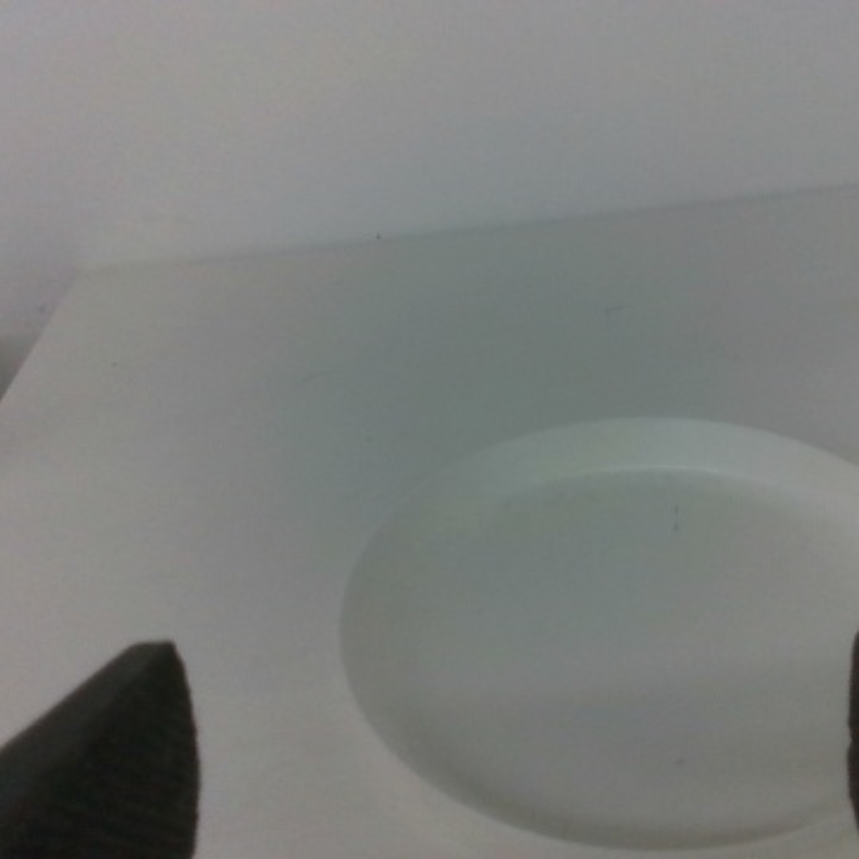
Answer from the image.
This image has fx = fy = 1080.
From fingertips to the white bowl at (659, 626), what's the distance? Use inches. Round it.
Roughly 9 inches
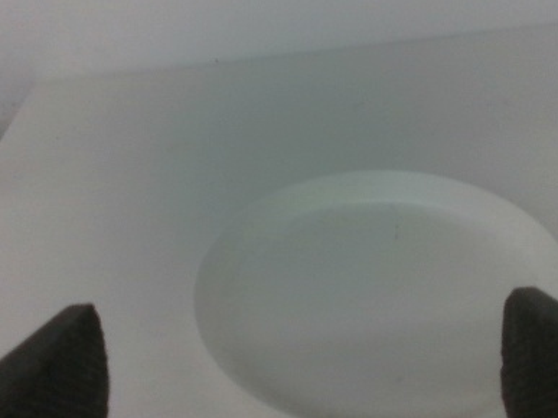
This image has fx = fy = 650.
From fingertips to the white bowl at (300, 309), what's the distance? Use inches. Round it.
Roughly 9 inches
